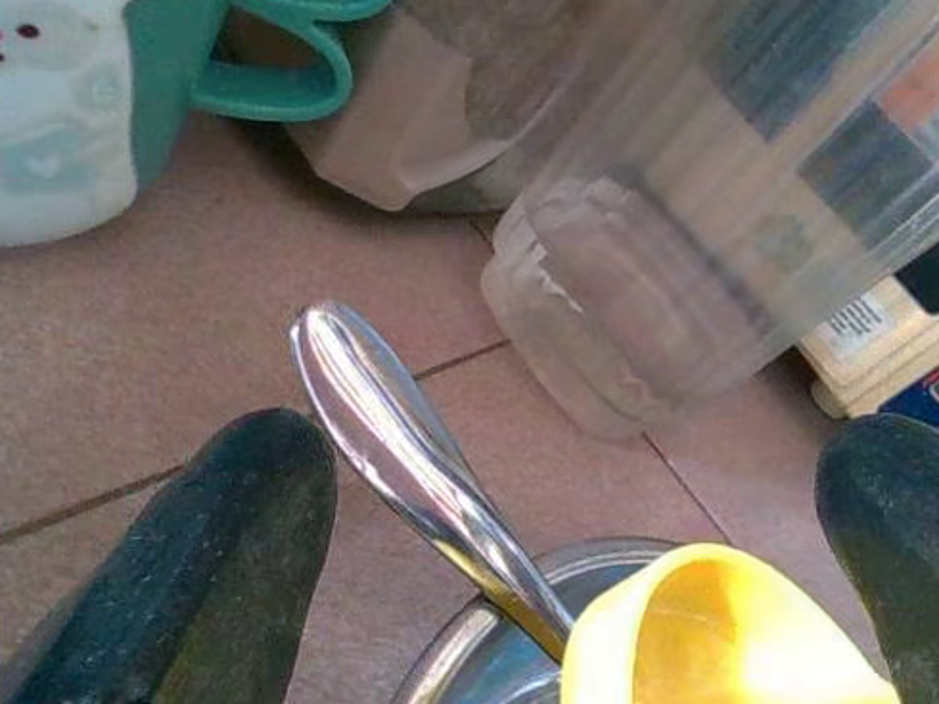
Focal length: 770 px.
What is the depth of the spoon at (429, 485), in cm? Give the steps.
Actual size ≈ 1.4 cm
Endpoints: (393, 511), (464, 462)
Size in pixels = √((464 - 393)² + (511 - 462)²) = 86 px
Distance from the camera = focal length × actual size / size in pixels = 770 × 1.4 / 86 = 12.5 cm
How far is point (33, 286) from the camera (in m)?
0.149
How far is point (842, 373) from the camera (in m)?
0.286
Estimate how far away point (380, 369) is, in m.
0.120
